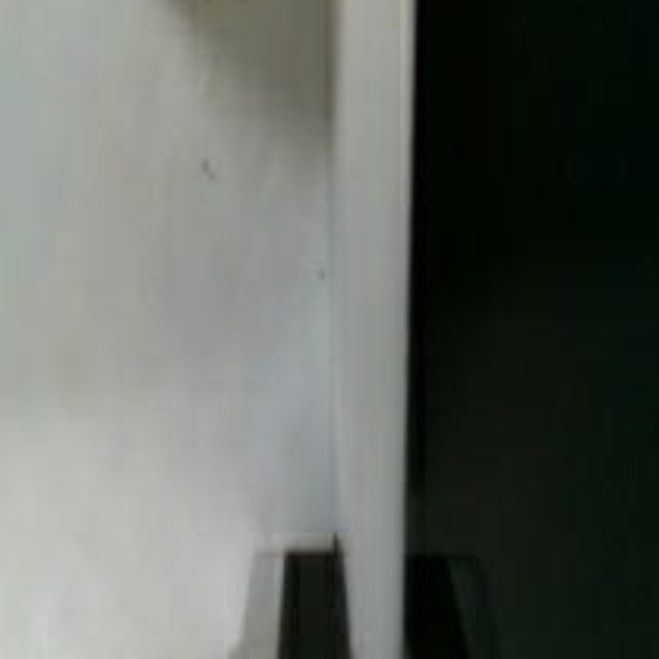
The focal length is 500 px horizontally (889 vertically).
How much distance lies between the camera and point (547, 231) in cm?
7.3

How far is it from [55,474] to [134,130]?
2.9 centimetres

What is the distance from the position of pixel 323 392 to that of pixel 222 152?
23mm

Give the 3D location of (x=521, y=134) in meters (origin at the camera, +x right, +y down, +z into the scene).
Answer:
(0.027, -0.015, 0.070)

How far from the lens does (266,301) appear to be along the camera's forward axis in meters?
0.067

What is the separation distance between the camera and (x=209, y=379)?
0.068m

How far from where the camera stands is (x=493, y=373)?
0.248 feet

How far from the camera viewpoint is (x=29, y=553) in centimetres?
6.9

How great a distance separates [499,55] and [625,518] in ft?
0.159

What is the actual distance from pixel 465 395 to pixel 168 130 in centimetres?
4.7

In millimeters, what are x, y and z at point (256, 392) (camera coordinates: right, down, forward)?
(-10, 5, 69)

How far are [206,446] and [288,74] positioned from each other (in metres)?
0.030

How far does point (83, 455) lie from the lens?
0.068m

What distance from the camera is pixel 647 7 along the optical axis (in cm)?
7.0

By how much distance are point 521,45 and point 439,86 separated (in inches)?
0.45

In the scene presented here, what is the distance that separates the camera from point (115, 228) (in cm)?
6.3

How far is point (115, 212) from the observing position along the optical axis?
63 mm

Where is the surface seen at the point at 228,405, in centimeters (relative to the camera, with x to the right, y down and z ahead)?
(-1.4, 0.6, 6.8)
